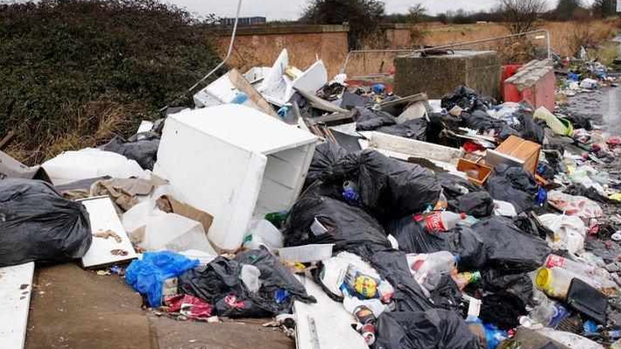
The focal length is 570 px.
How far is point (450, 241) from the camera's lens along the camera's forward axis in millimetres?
4133

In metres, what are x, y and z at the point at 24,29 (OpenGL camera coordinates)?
(-4.00, 2.03, -7.79)

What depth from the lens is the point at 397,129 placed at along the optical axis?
701 cm

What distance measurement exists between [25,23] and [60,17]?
0.49 m

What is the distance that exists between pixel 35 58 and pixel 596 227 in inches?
263

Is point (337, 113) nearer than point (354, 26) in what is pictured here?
Yes

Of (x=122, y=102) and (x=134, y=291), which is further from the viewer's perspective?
(x=122, y=102)

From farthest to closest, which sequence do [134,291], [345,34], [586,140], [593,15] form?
[593,15] → [345,34] → [586,140] → [134,291]

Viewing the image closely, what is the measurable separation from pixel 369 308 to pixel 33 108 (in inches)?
194

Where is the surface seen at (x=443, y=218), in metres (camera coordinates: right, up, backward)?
(0.98, -0.32, -4.25)

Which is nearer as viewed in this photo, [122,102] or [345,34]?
[122,102]

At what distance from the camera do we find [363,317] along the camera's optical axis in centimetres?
319

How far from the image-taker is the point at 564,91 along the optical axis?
43.3 feet

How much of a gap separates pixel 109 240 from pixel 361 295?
152 cm

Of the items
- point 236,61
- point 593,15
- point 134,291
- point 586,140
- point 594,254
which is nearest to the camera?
point 134,291

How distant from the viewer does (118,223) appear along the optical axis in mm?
3540

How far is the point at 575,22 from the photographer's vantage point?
27.8 meters

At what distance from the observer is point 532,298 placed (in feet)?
12.9

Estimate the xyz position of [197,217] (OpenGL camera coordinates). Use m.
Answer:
(-0.75, -0.29, -3.76)

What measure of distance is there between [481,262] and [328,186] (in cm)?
125

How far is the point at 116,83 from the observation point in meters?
7.14

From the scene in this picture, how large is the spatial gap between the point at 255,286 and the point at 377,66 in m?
11.5

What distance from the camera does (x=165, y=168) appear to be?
13.8 feet
